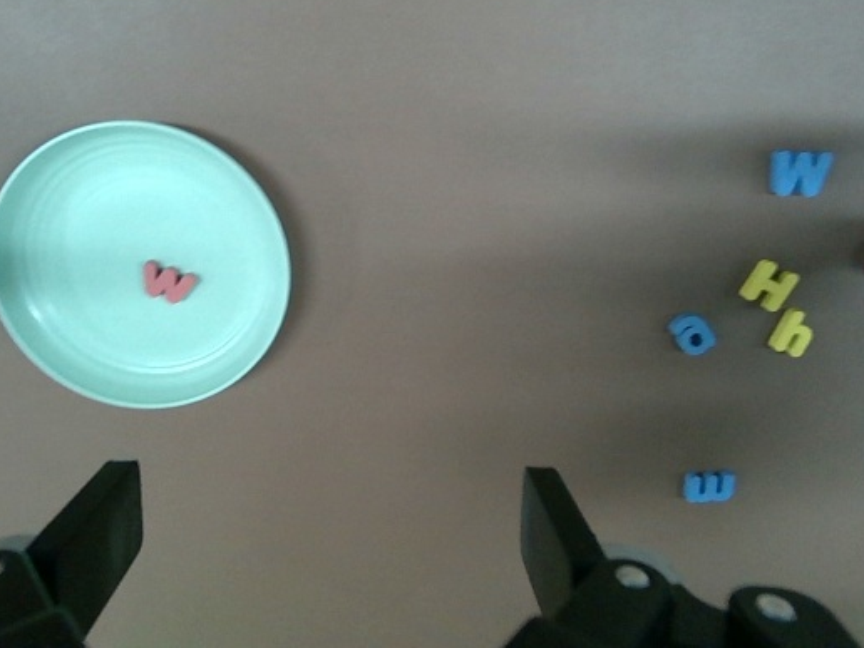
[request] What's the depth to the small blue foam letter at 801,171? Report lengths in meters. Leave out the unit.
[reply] 0.448
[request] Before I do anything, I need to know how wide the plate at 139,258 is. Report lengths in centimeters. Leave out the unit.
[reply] 19.8
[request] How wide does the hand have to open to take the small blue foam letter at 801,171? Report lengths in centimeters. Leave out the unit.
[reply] 4.0
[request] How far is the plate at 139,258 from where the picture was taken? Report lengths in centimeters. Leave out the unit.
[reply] 45.0
